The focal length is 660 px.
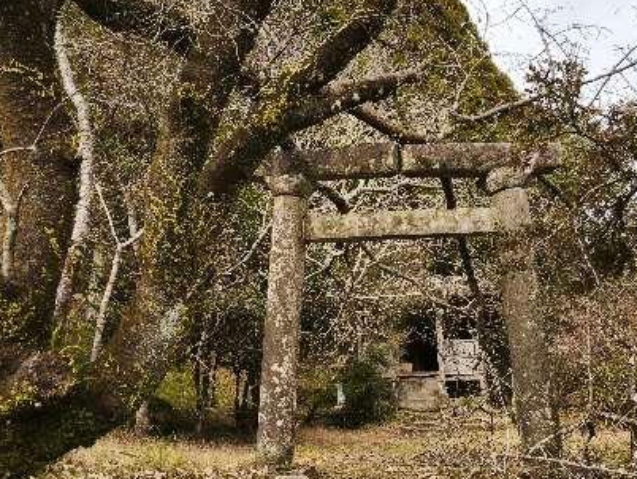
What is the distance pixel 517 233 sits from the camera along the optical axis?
7363 mm

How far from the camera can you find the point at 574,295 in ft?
24.8

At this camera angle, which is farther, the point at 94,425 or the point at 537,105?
the point at 537,105

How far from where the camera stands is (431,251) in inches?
607

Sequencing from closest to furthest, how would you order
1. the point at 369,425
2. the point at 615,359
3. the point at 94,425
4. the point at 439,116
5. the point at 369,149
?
the point at 94,425, the point at 615,359, the point at 369,149, the point at 439,116, the point at 369,425

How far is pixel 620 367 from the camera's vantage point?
648cm

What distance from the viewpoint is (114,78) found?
8847 millimetres

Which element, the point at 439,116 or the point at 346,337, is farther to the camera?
the point at 346,337

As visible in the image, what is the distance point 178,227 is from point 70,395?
1365 mm

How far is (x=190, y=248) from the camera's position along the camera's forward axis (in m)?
4.87

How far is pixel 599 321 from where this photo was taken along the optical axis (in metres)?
6.66

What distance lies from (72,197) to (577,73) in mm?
4550

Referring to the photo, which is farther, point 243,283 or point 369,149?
point 243,283

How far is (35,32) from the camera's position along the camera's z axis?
4.56 meters

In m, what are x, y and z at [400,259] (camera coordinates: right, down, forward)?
(1.73, 0.43, 13.83)

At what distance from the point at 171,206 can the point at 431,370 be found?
18.2m

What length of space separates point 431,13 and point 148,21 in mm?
3477

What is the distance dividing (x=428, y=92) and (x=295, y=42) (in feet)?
11.1

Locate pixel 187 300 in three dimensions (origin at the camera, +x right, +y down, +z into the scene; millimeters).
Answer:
(-952, 451, 4832)

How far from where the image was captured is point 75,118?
4.74 meters

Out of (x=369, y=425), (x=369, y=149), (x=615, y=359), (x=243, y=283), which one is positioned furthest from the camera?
(x=369, y=425)

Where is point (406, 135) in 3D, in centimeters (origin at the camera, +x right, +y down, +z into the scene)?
(106, -123, 795)

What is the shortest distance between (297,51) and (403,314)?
10.7m
